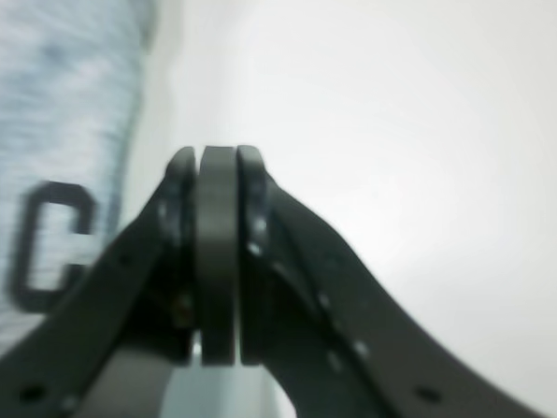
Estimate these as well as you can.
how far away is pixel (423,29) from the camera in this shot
6.6 in
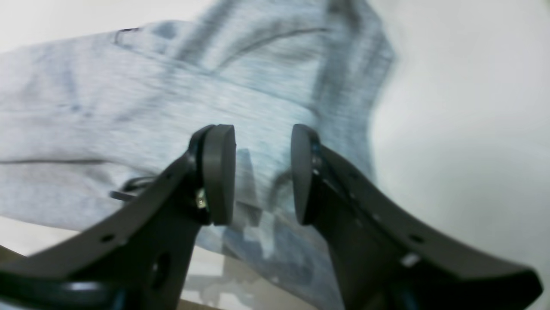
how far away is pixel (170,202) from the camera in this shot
2.8 in
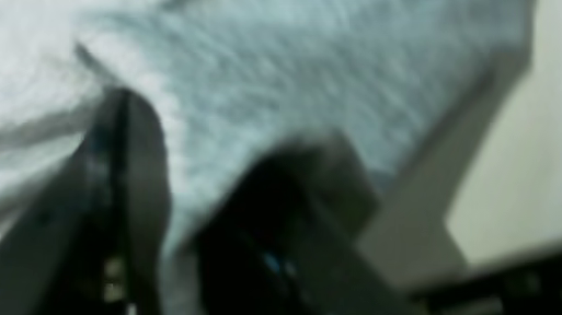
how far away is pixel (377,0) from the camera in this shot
6.2 in
